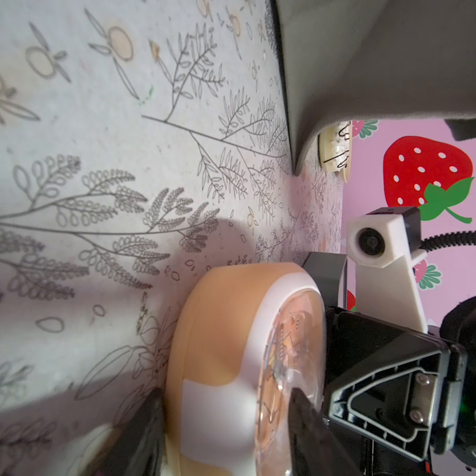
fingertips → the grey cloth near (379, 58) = 0.221 meters.
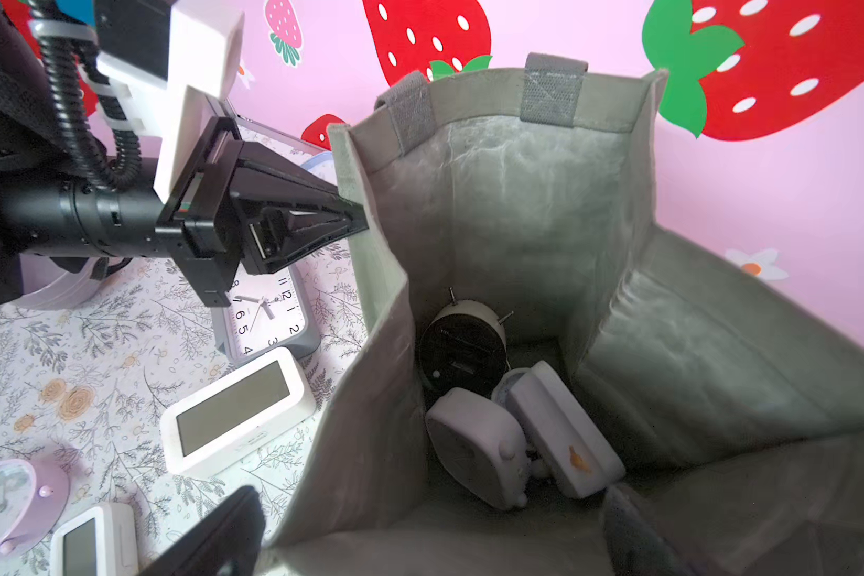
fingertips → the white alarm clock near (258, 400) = 0.328 meters.
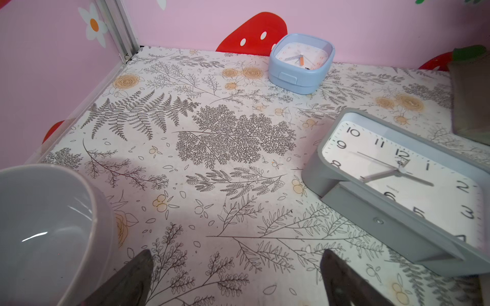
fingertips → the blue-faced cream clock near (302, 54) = 0.293 meters.
